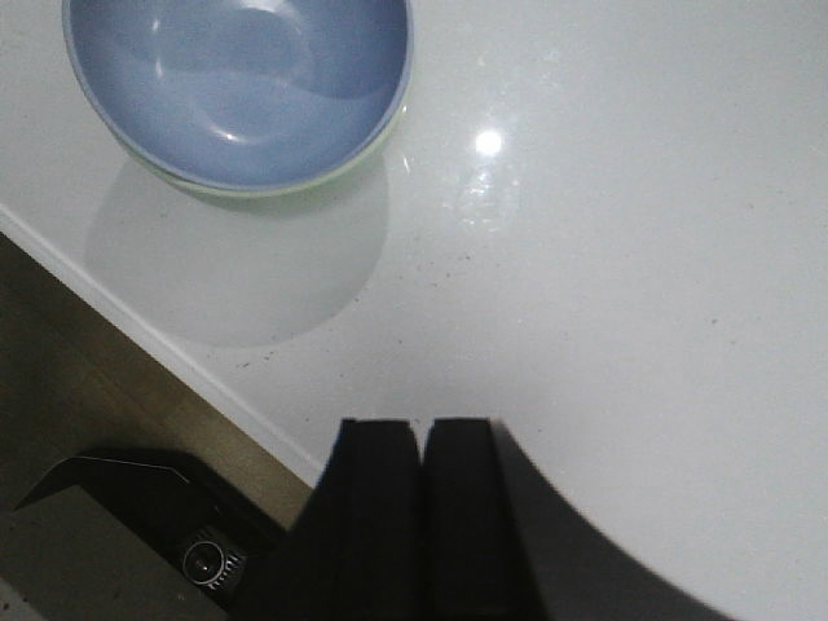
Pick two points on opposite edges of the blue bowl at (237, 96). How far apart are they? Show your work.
Physical size ≈ 12.3 cm
Edges: (88, 97), (401, 97)
Apparent size = 401 - 88 = 313 px
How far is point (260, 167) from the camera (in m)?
0.308
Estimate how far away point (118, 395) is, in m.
1.001
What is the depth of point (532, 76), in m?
0.348
